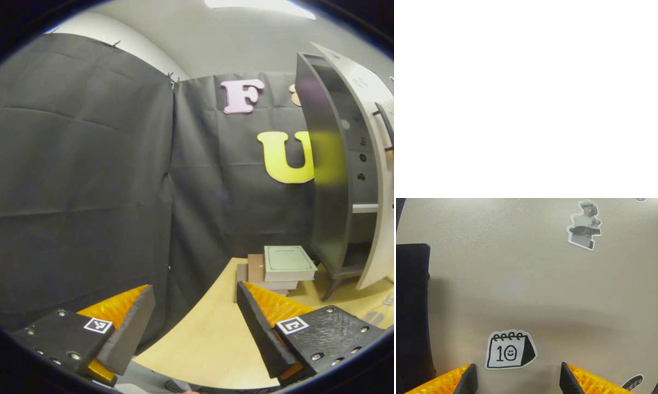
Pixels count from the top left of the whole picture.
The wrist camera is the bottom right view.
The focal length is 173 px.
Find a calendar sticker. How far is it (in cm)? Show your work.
Position in the image: (509, 349)
Endpoints: (487, 350), (535, 347)
Apparent size = sqrt((535 - 487)^2 + (350 - 347)^2) = 48 px
Physical size: about 4.3 cm
Depth = focal length * physical size / apparent size = 173 * 4.3 / 48 = 15.5 cm
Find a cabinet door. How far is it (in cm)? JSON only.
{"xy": [545, 274], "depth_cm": 14.7}
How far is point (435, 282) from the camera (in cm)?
13.5
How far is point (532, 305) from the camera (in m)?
0.146
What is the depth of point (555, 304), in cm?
14.9
